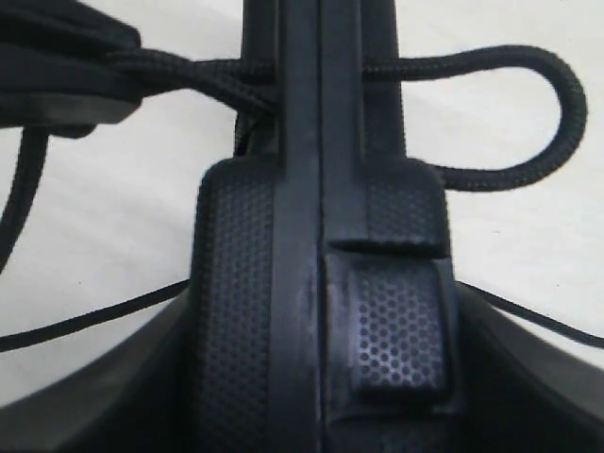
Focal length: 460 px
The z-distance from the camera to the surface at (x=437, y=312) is 8.8 centimeters.
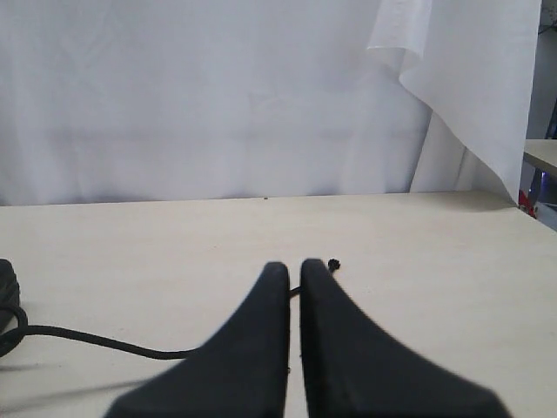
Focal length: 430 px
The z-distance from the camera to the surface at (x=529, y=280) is 56.4 centimeters.
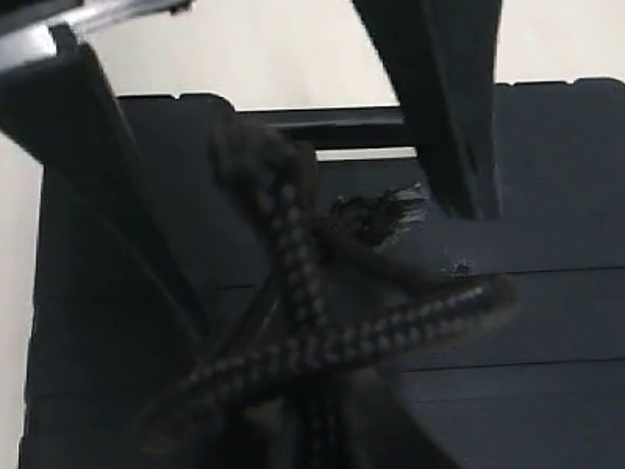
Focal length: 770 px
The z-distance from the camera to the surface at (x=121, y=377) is 28.2 centimeters.
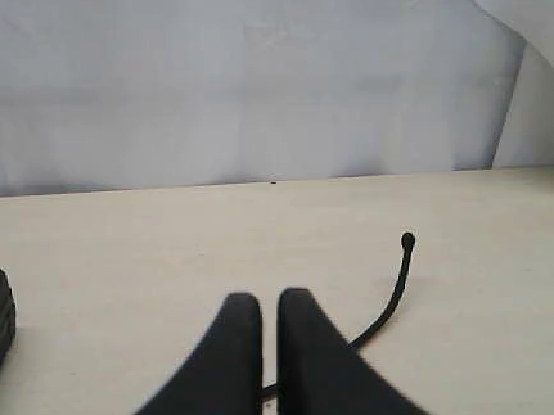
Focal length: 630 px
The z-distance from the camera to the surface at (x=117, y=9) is 54.2 centimeters.
